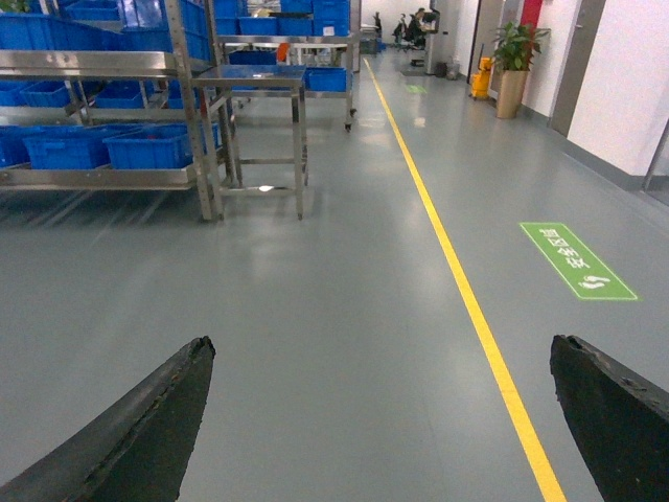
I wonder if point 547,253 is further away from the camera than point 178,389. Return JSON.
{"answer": true}
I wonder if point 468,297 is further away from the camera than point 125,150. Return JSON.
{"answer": false}
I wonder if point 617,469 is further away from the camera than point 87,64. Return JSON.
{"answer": false}
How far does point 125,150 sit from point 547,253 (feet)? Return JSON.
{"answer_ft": 7.2}
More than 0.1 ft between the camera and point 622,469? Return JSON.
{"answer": true}
